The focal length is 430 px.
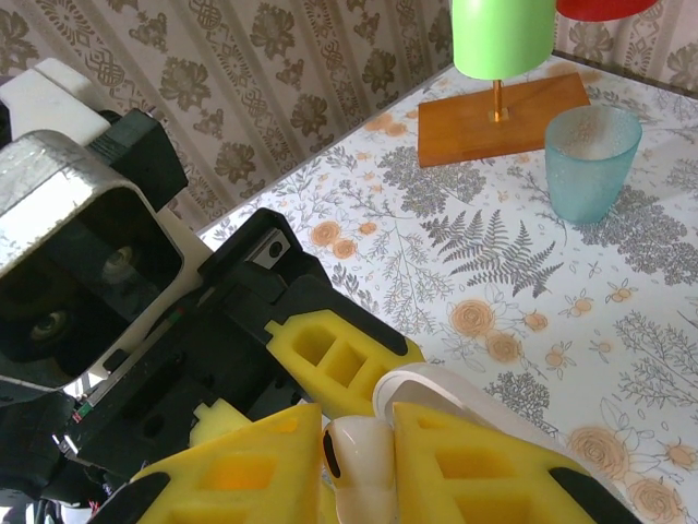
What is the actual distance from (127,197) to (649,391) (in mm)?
390

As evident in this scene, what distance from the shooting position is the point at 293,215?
0.58 metres

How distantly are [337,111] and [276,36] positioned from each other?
160mm

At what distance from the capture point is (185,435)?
0.11m

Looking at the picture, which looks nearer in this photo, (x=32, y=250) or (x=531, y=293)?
(x=32, y=250)

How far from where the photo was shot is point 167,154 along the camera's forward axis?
0.10 meters

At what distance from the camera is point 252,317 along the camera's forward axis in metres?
0.12

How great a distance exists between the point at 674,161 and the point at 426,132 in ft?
0.93

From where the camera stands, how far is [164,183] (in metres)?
0.10

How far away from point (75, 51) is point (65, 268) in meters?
0.55

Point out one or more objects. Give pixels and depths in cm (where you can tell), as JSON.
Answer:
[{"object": "white earbud", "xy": [360, 473], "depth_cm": 8.3}, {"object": "blue cup", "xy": [590, 157]}]

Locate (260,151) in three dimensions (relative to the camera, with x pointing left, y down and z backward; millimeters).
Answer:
(148, -177, -683)

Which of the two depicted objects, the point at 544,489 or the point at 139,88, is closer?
the point at 544,489

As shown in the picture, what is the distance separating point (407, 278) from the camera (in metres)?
0.46

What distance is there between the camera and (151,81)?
1.788 feet

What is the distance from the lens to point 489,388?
369 millimetres

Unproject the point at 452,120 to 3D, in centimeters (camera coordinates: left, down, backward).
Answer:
(-13.6, -19.2, -57.8)

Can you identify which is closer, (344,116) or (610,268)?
(610,268)
